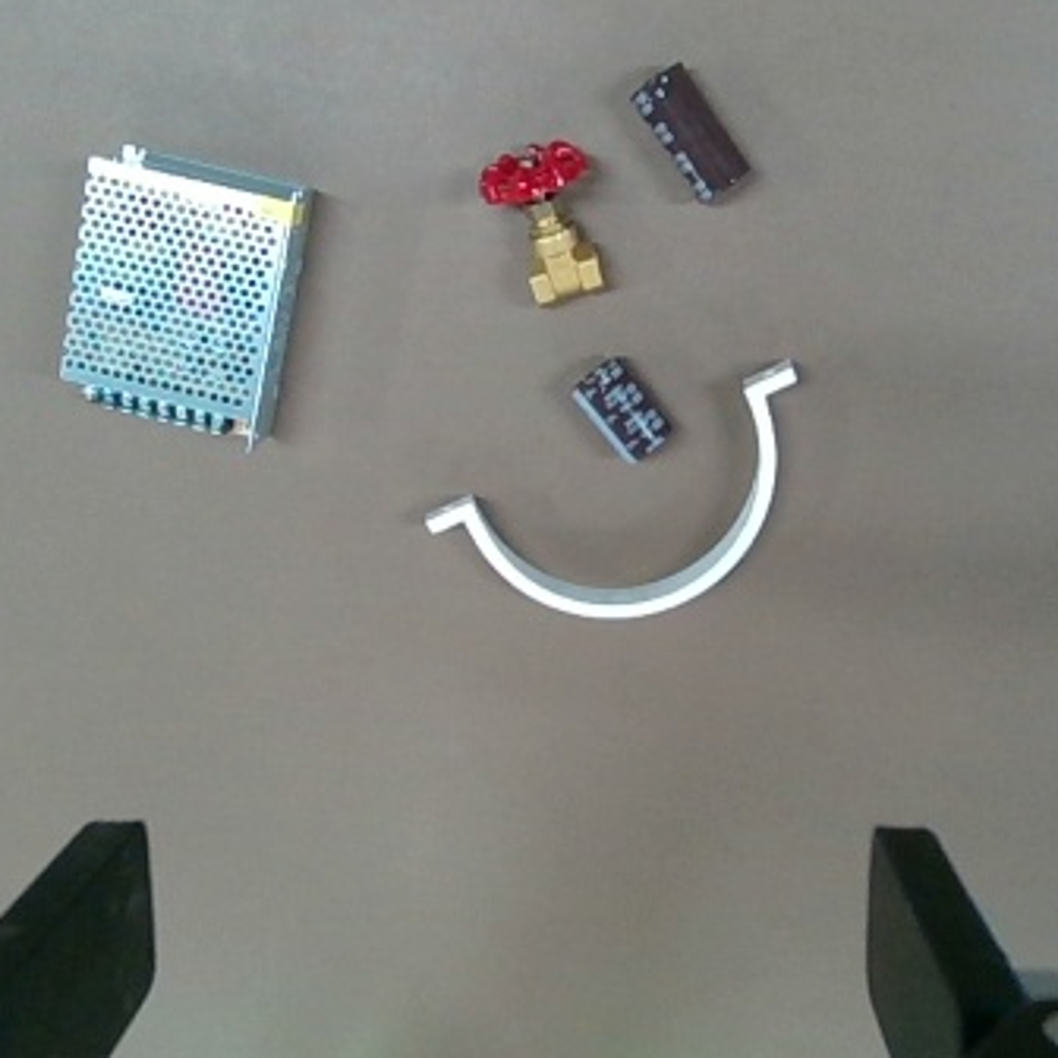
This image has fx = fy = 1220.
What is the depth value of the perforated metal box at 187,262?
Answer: 587mm
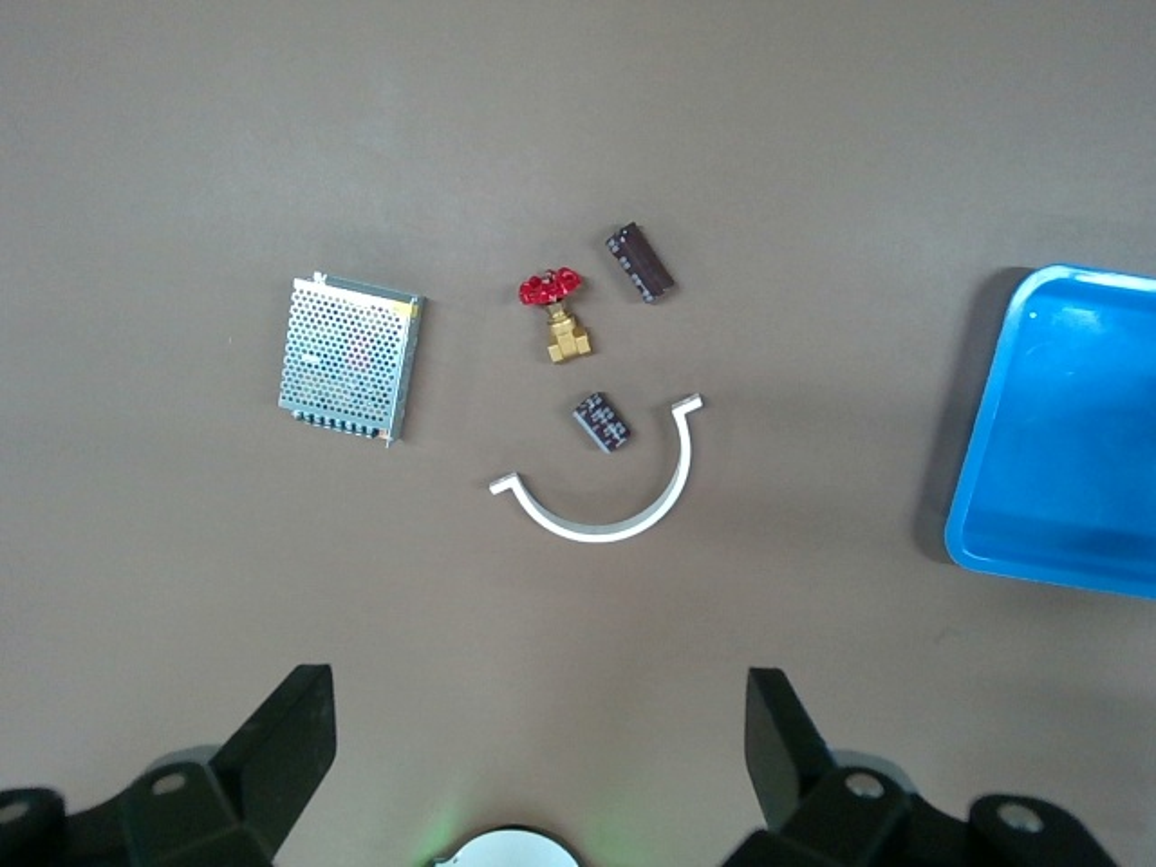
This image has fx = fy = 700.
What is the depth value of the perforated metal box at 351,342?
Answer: 585mm
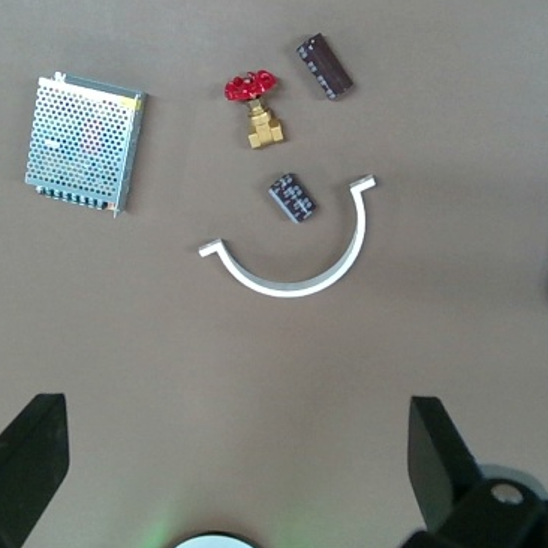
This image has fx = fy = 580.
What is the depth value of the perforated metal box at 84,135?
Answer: 590mm
